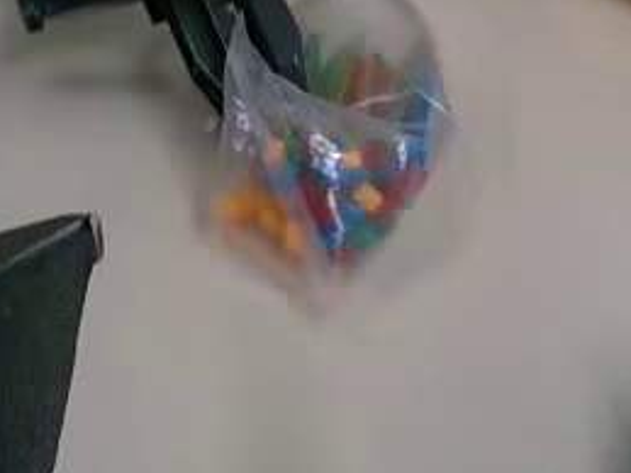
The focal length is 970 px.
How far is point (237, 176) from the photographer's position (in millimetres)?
290

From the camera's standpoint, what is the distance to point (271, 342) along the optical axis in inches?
10.06

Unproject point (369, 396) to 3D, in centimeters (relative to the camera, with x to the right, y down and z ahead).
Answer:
(1.4, 4.0, 24.7)

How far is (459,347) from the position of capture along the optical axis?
0.268m

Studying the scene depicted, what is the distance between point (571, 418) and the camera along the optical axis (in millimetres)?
254

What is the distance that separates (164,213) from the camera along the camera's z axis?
0.947 ft

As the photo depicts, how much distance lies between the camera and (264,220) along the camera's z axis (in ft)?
0.942

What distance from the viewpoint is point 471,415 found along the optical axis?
248 mm

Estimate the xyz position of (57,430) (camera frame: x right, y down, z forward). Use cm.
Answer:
(-2.4, 1.8, 9.2)

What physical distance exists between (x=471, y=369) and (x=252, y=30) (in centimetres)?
13.0

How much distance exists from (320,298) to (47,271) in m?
0.187

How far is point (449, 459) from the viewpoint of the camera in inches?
9.24

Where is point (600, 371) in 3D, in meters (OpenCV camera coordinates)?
(0.080, 0.038, 0.270)

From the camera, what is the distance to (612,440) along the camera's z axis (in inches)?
9.84
